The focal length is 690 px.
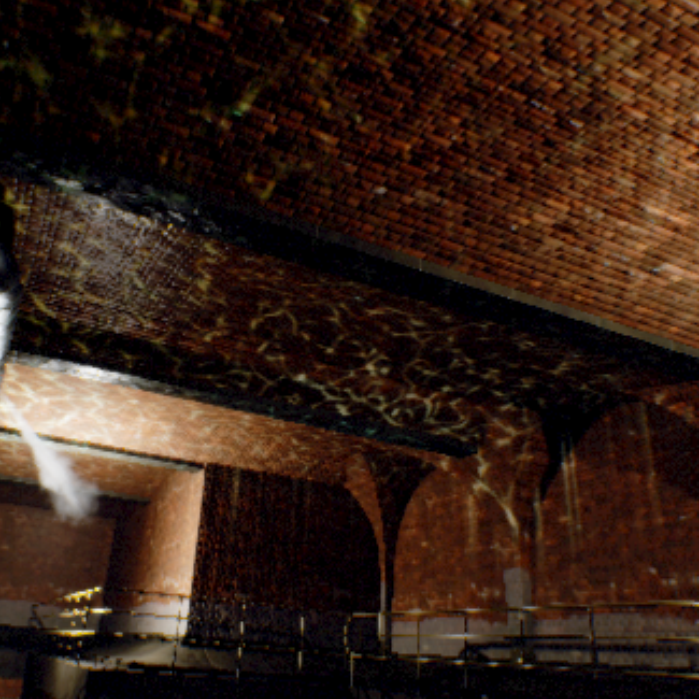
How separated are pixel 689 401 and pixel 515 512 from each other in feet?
14.1

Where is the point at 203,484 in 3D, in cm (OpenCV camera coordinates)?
(-345, 314, 1564)

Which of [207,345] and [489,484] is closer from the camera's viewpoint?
[207,345]

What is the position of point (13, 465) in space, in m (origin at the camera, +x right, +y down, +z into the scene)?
(-9.11, 3.15, 17.70)

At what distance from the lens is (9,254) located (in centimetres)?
765

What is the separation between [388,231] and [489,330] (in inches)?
112

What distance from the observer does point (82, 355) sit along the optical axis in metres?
10.3

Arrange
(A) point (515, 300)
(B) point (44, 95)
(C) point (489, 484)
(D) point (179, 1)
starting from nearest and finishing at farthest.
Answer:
(D) point (179, 1) → (B) point (44, 95) → (A) point (515, 300) → (C) point (489, 484)

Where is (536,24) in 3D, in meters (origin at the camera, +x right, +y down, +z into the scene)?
(1.34, -2.38, 5.23)

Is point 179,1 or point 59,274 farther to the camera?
point 59,274

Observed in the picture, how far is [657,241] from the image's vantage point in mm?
7679

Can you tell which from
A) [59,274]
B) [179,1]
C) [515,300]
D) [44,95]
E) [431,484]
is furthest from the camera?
[431,484]

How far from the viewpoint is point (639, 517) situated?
1155 centimetres

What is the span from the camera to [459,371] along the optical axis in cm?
1124

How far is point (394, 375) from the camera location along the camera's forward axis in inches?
448

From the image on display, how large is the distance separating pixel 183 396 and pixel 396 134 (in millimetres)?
6708

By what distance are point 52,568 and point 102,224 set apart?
1871cm

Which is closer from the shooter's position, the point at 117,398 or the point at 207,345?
the point at 207,345

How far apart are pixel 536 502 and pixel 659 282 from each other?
6.41 m

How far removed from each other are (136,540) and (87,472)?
324 cm

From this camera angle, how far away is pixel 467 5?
16.6ft

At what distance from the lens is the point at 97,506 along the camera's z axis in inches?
899

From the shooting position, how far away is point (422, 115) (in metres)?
6.03
